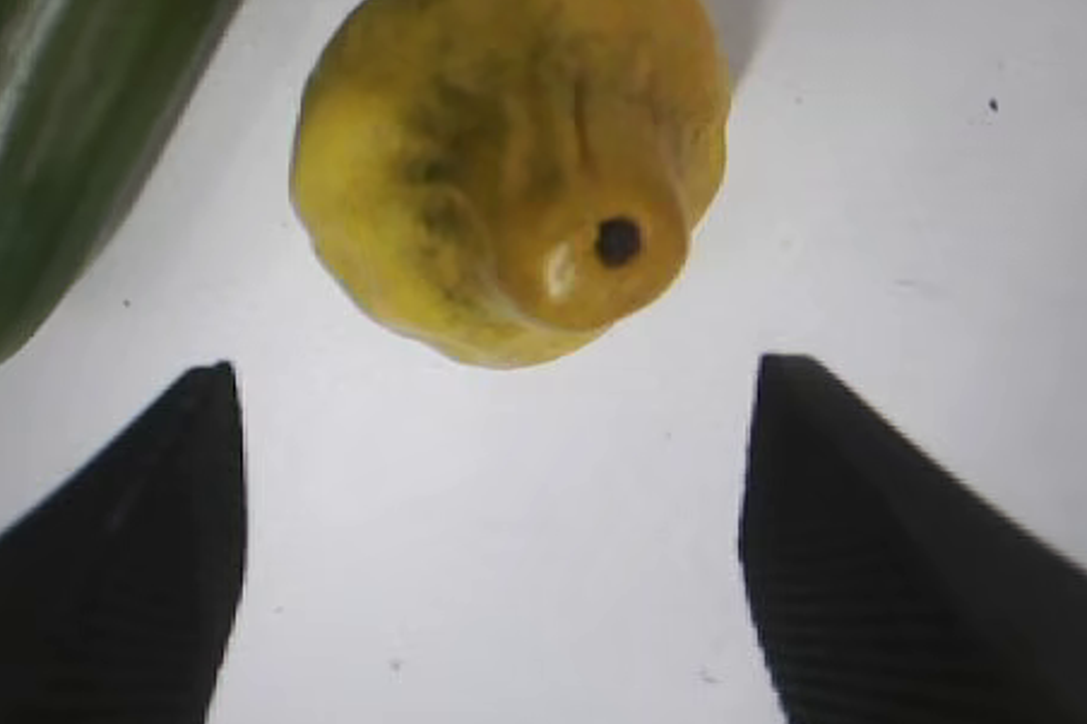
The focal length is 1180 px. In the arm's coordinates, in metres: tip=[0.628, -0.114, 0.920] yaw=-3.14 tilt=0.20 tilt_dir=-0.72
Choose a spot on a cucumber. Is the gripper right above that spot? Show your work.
Cucumber: at (90, 1)
Where the gripper would land: (526, 317)
Gap right in the image ≈ -0.079 m
Gap up in the image ≈ 0.033 m
Image right, in the arm's axes = (cos(yaw), sin(yaw)) = (cos(-3.14), sin(-3.14)) = (-1.000, -0.002)
Image up, in the arm's axes = (-sin(yaw), cos(yaw)) = (0.002, -1.000)
Move = gap right · image right + gap up · image up = -0.079 · (-1.000, -0.002) + 0.033 · (0.002, -1.000) = (0.079, -0.033) m
Goal = tip + move = (0.628, -0.114) + (0.079, -0.033) = (0.707, -0.147) m
Distance to move = √(0.079² + (-0.033)²) = 0.086 m
Lined up (within 0.02 m)? 0.086 ≥ 0.02, so no
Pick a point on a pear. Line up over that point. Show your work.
Pear: at (511, 145)
Where the gripper would land: (526, 317)
Gap right in the image ≈ -0.003 m
Gap up in the image ≈ 0.020 m
Image right, in the arm's axes = (cos(yaw), sin(yaw)) = (cos(-3.14), sin(-3.14)) = (-1.000, -0.002)
Image up, in the arm's axes = (-sin(yaw), cos(yaw)) = (0.002, -1.000)
Move = gap right · image right + gap up · image up = -0.003 · (-1.000, -0.002) + 0.020 · (0.002, -1.000) = (0.003, -0.020) m
Goal = tip + move = (0.628, -0.114) + (0.003, -0.020) = (0.631, -0.134) m
Distance to move = √(0.003² + (-0.020)²) = 0.02022 m
Lined up before the move (within 0.02 m)? 0.02022 ≥ 0.02, so no
